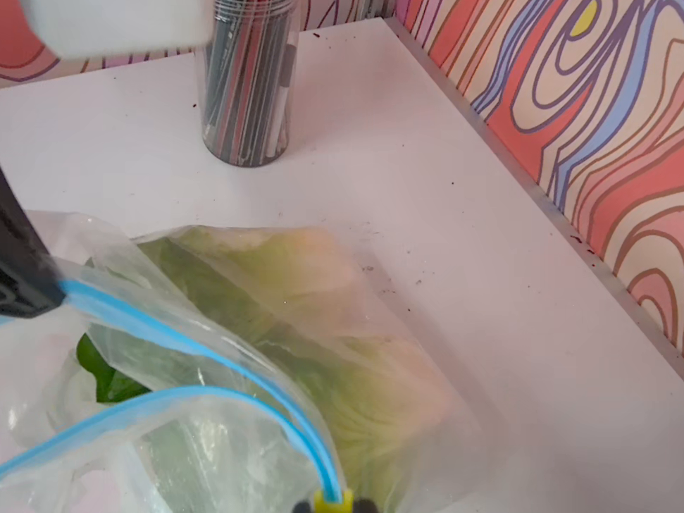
1. Any idea how wide the pencil cup at pixel x=245, y=68 is?
A. 11.4cm B. 3.7cm C. 7.8cm D. 5.3cm
C
2. What's your best estimate of how long the pencil cup at pixel x=245, y=68 is?
A. 26.6cm B. 14.0cm C. 7.4cm D. 50.7cm
B
3. Compute the depth of the pencil cup at pixel x=245, y=68 in camera coordinates.
A. 82.4cm B. 37.7cm
B
